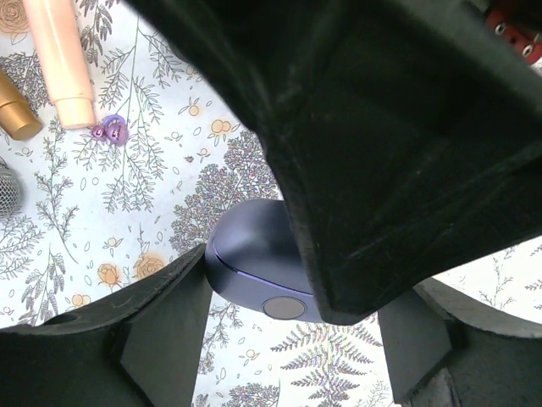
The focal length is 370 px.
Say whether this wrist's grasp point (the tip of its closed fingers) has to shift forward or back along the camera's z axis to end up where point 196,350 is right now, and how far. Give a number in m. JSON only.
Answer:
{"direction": "back", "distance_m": 0.027}

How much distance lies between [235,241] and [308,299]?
3.3cm

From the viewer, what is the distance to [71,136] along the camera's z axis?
33.0 cm

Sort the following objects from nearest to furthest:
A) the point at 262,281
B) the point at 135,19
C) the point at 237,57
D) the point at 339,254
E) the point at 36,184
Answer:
1. the point at 237,57
2. the point at 339,254
3. the point at 262,281
4. the point at 135,19
5. the point at 36,184

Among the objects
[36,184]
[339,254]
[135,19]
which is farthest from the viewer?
[36,184]

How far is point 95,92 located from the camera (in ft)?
1.066

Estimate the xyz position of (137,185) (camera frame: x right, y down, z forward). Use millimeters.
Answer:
(-116, -16, 327)

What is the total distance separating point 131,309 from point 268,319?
258 mm

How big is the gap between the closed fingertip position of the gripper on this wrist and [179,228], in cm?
19.9

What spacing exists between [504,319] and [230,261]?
0.075m

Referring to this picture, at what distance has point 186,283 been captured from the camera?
11.1cm

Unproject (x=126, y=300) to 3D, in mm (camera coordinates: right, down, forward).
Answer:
(-34, 23, 90)

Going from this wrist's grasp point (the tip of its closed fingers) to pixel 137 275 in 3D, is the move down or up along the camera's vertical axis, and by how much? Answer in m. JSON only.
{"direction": "down", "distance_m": 0.044}

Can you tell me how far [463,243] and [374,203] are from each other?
23mm

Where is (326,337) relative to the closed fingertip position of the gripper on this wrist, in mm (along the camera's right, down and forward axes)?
(41, 99, 172)

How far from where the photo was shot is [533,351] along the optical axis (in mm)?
45

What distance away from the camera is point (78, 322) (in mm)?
71

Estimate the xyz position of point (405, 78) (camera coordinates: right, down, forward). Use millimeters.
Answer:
(19, -18, 50)

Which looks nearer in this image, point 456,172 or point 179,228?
point 456,172

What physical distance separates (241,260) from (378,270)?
4.8 centimetres

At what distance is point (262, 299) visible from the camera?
0.125m

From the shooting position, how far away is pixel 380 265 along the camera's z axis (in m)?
0.078

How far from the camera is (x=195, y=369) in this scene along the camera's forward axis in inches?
4.76

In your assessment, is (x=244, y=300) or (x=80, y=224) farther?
(x=80, y=224)

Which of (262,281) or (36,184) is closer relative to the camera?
(262,281)

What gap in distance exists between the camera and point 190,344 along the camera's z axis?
11.7 cm

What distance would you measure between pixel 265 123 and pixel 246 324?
30.4cm
